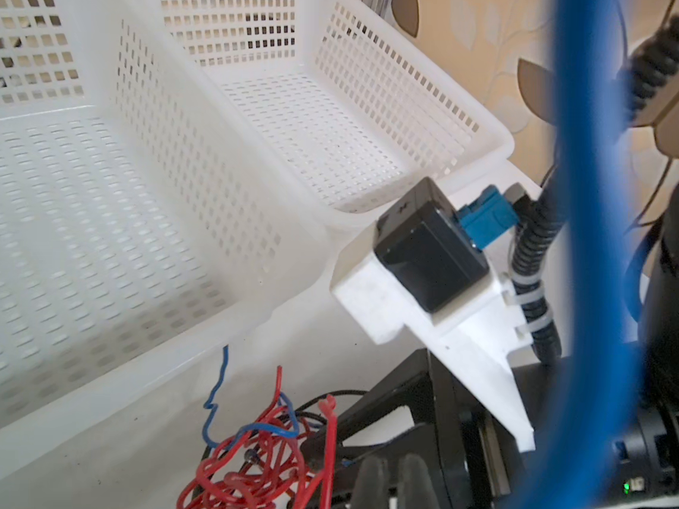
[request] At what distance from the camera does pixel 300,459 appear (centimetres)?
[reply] 19.1
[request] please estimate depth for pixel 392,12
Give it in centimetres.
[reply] 68.8
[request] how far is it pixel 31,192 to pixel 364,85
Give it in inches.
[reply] 13.8
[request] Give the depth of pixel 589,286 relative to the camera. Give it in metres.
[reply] 0.058
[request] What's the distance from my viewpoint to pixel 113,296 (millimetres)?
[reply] 317
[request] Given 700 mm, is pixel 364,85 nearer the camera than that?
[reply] yes
